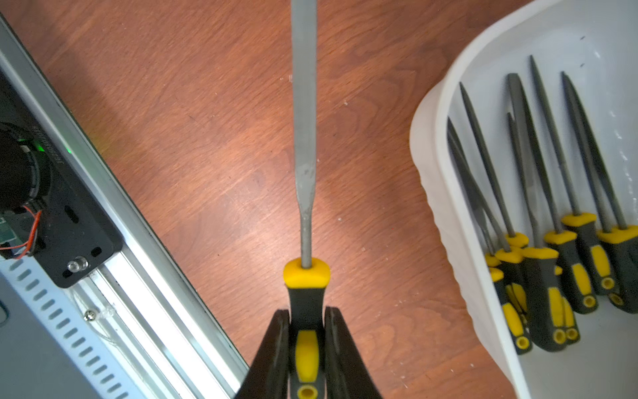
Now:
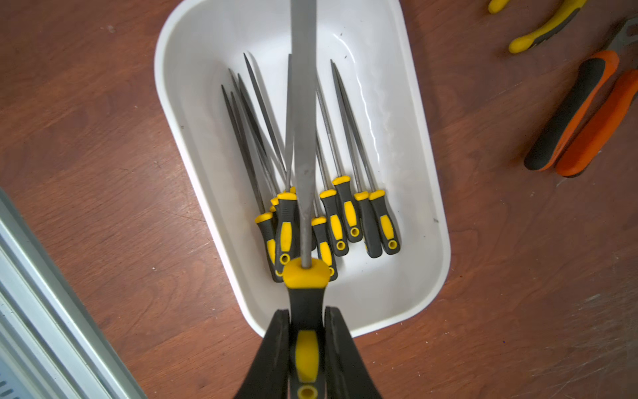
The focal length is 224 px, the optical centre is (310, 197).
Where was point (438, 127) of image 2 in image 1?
out of view
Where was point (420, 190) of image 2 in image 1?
out of view
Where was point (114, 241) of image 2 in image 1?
hidden
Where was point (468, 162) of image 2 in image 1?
out of view
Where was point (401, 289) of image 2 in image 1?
out of view
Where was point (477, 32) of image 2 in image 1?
out of view
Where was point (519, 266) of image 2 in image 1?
out of view
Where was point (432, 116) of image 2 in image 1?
out of view
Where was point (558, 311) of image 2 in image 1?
out of view
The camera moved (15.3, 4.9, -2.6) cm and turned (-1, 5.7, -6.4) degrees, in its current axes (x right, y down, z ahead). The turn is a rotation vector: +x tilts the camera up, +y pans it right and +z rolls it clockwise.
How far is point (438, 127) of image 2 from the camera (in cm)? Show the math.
In image 1: out of view, so can't triangulate
Estimated depth: about 21.6 cm
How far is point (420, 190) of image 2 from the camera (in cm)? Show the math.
In image 1: out of view, so can't triangulate
Estimated depth: about 18.1 cm
